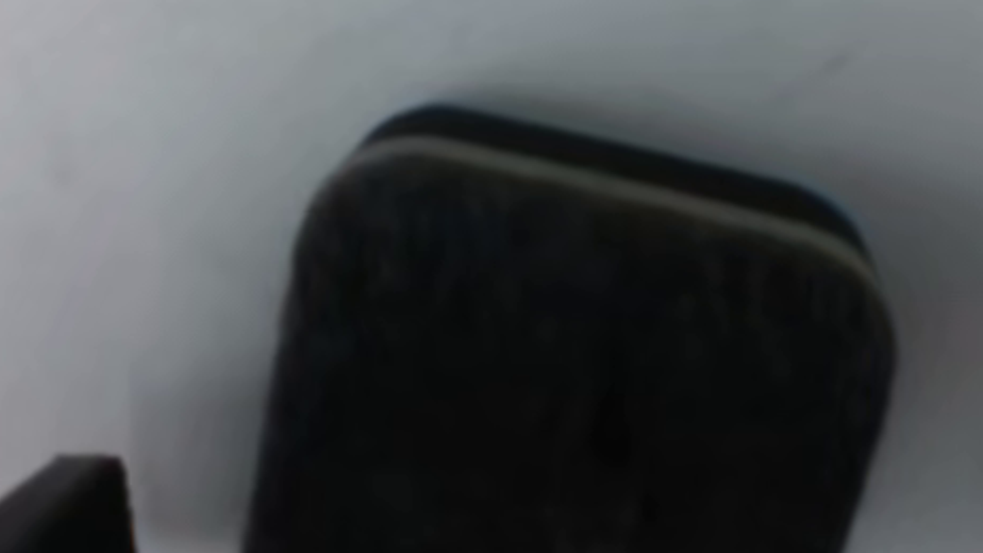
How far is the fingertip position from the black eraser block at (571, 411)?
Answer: Around 13 millimetres to the black eraser block at (571, 411).
